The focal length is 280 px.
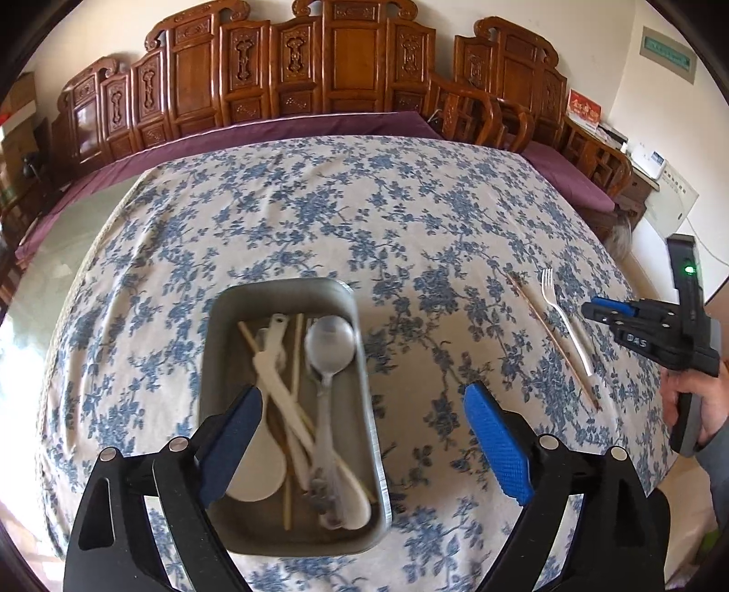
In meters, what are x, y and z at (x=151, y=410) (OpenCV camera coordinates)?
(-0.205, 0.097, 0.200)

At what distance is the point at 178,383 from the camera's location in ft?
0.720

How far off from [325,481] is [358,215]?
12.59 inches

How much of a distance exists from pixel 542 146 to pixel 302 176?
130.8cm

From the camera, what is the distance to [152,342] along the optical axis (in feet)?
0.787

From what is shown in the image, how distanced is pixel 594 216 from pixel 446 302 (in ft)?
3.566

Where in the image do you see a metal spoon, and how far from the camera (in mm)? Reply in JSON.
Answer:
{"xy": [329, 339], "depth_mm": 230}

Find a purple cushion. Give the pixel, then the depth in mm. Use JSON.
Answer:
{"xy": [292, 128], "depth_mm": 838}

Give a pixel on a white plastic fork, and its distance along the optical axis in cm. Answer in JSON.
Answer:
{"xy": [565, 319], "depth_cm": 28.5}

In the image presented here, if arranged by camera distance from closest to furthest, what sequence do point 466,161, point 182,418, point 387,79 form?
point 182,418
point 466,161
point 387,79

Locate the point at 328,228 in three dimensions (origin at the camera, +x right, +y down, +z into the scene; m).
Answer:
(-0.045, -0.103, 0.344)

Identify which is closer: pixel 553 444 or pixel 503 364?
pixel 553 444

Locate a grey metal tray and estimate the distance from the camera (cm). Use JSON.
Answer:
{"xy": [283, 292], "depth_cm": 24.0}

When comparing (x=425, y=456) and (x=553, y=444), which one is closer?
(x=553, y=444)

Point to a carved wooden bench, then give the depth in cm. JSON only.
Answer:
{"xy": [346, 68], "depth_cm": 84.2}

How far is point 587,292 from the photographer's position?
1.071ft

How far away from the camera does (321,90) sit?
2.944ft

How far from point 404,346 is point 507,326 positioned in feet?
0.406

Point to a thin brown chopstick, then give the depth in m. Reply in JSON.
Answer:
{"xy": [553, 339], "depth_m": 0.272}

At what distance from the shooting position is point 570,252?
375mm

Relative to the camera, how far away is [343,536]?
15.9 centimetres

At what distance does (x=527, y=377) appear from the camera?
0.247m

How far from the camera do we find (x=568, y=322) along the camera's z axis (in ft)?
0.926
